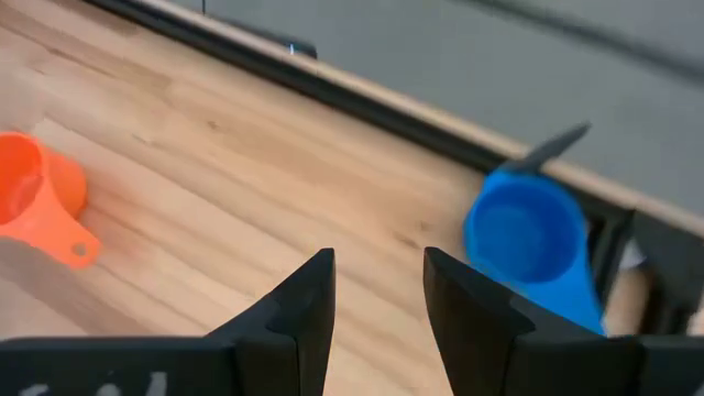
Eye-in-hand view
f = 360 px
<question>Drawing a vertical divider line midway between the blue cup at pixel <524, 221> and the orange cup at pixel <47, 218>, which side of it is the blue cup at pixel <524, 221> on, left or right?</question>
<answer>right</answer>
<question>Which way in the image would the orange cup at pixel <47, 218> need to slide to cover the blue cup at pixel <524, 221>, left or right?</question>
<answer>right</answer>
